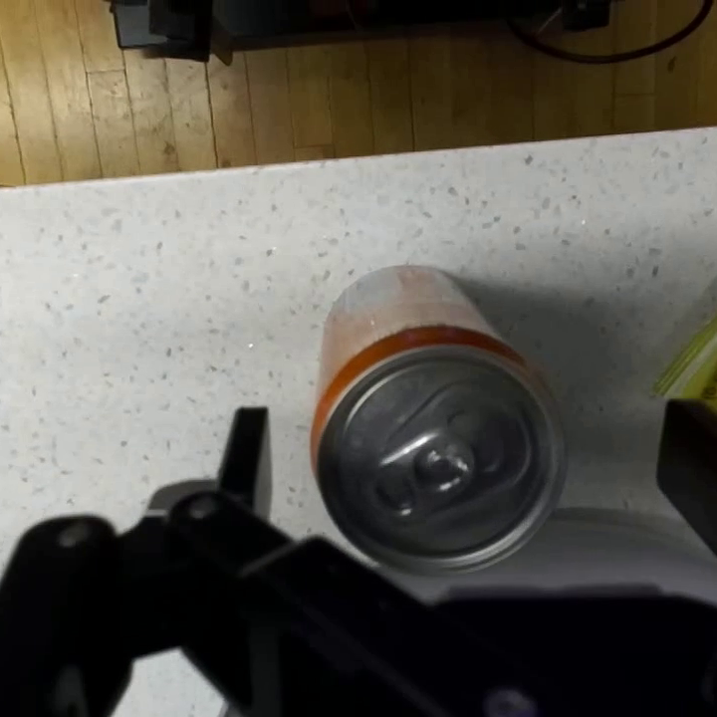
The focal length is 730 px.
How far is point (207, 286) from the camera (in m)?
0.25
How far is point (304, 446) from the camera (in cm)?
26.6
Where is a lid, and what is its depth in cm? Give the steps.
Position in the image: (439, 444)
Opposite edges: (317, 459), (563, 459)
Span in pixels = 563 - 317 = 246 px
True span ~ 5.6 cm
Distance from the camera = focal length * true span / span in pixels = 730 * 5.6 / 246 = 16.6 cm
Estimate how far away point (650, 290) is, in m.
0.26
